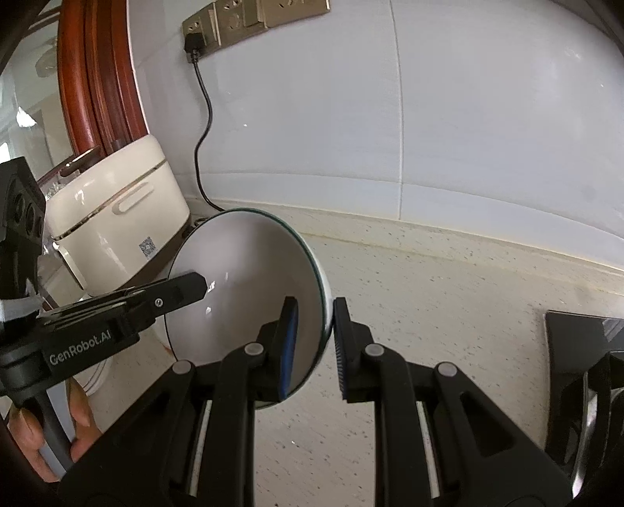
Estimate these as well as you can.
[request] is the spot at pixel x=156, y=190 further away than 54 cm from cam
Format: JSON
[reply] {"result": false}
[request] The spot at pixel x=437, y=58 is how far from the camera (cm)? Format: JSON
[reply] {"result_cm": 16.7}
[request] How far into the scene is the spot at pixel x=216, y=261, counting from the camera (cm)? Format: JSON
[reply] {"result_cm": 13.7}
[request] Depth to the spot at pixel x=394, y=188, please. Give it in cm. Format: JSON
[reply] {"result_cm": 28.4}
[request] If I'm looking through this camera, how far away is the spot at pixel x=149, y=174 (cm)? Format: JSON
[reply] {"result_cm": 29.4}
